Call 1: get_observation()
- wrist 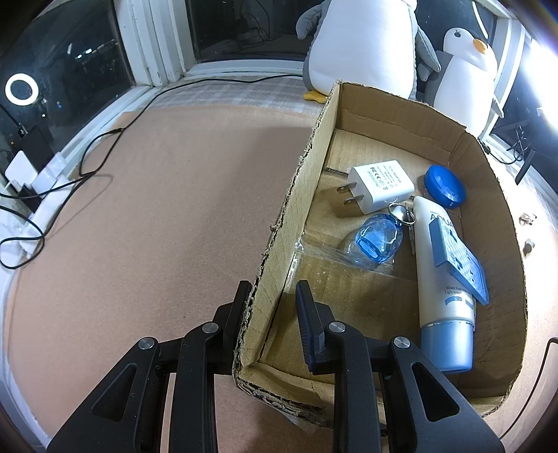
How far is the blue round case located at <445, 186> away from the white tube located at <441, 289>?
About 11.7 cm apart.
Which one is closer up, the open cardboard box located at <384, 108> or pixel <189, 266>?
Going with pixel <189, 266>.
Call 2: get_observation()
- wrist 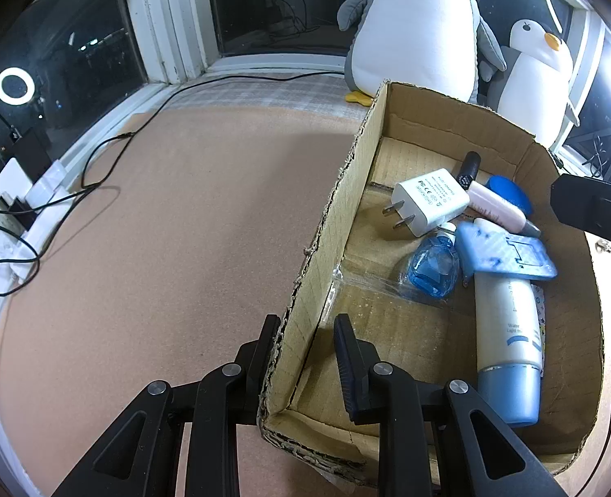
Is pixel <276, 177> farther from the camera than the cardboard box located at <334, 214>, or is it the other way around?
It would be pixel <276, 177>.
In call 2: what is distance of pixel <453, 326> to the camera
12.4 cm from the camera.
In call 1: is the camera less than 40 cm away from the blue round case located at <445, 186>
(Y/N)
Y.
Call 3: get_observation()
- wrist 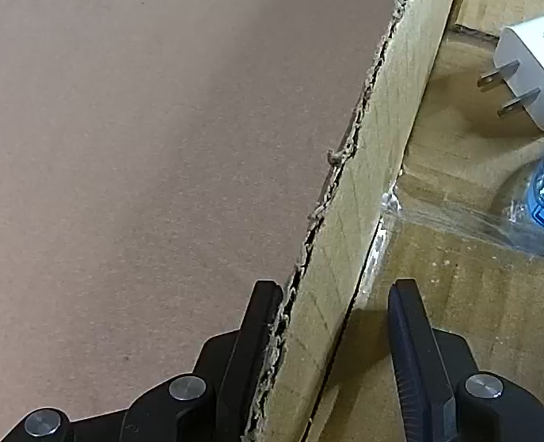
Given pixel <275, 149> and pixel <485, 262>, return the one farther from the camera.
Pixel <275, 149> is the more distant one.
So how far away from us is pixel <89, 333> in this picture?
Approximately 14.5 cm.
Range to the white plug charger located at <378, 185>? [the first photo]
That's 14.6 cm.
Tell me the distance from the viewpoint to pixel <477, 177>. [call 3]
Roughly 14.4 cm from the viewpoint.
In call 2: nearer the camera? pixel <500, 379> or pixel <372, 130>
Pixel <500, 379>, by the look of it.
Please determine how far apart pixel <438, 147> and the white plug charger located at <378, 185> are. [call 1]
Approximately 13.7 cm.
